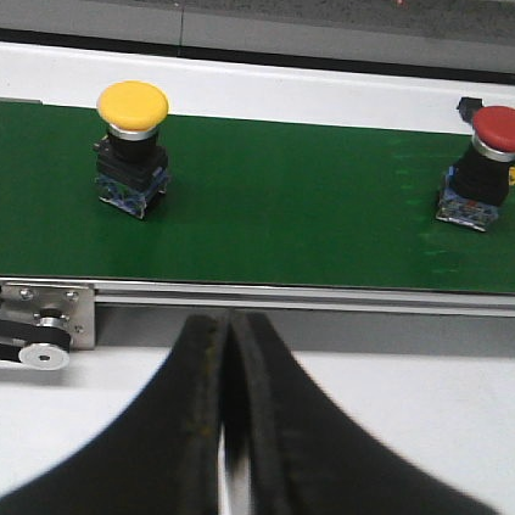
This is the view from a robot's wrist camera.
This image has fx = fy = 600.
What distance separates the yellow button at pixel [134, 106] from the camera, in centimeters? 32.1
the yellow button at pixel [134, 106], width
[centimeters] 3.8
